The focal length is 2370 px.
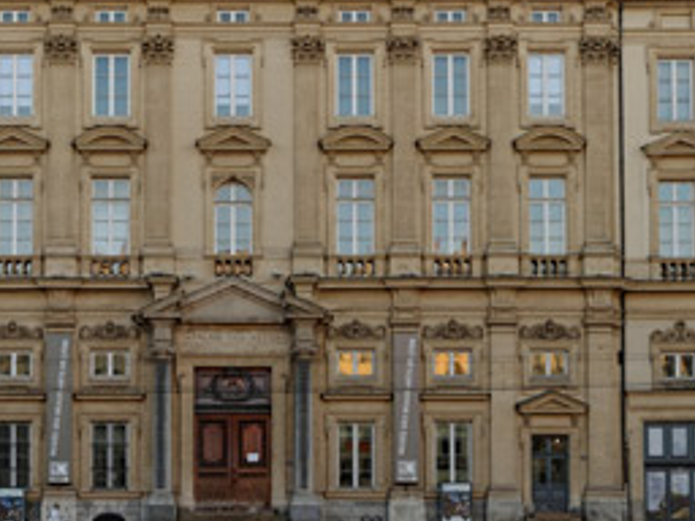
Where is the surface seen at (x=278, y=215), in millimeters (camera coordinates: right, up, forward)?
(-1966, 1270, 66974)

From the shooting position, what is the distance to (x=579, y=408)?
66717 millimetres

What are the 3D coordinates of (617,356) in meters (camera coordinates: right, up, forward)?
(7.62, -2.72, 67.42)

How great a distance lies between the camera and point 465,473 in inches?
2625

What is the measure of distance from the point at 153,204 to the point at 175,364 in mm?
4590

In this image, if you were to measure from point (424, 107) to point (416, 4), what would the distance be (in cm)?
295

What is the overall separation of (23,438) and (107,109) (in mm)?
9632

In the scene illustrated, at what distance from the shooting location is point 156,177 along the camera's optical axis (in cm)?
6659

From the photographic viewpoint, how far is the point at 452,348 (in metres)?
66.9

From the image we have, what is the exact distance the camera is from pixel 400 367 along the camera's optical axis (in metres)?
66.4

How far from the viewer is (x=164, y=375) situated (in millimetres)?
65694

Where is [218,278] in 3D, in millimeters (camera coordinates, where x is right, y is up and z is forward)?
(-3619, -494, 66254)

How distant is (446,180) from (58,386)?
40.8 feet

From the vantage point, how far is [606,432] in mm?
67088

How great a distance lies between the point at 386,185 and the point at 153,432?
9589 mm

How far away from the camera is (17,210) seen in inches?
2632

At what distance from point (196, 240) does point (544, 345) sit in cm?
1023

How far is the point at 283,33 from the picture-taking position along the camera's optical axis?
67.5 m
